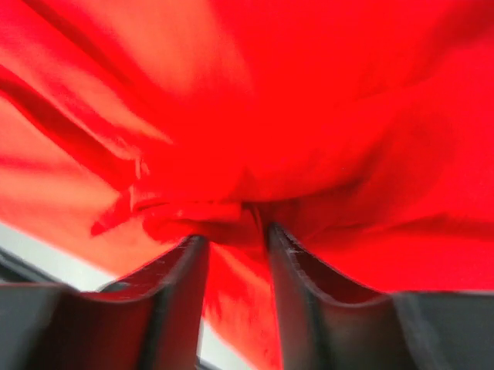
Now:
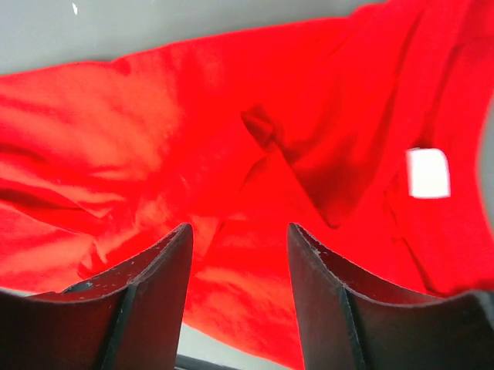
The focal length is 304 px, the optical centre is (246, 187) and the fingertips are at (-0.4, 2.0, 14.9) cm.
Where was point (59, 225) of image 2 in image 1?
[75, 156]
